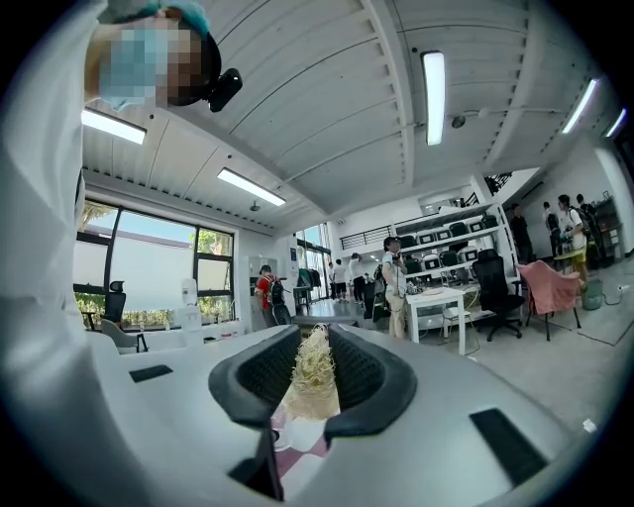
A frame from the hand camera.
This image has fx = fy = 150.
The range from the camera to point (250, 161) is 174 cm.
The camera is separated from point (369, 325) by 271 cm.
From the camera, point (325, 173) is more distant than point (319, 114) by 107 cm.
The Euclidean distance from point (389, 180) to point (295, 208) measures 218 cm.
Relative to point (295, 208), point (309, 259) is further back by 152 cm.
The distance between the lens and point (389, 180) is 272 cm.
